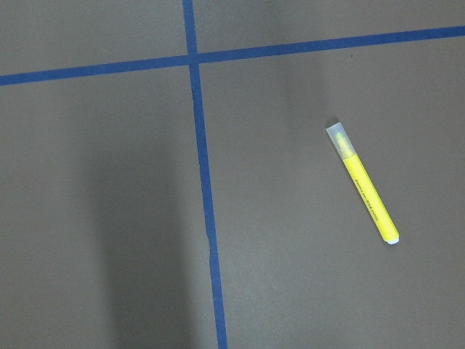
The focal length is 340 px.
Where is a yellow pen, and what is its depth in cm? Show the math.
Position in the image: (336, 132)
Edges: (332, 125), (394, 243)
Apparent size = sqrt((394 - 332)^2 + (243 - 125)^2) = 133 px
True size: about 13.5 cm
Distance = focal length * true size / apparent size = 340 * 13.5 / 133 = 34.5 cm
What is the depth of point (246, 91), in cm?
34.8
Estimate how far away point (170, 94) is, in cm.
35.1
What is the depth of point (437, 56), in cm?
34.1
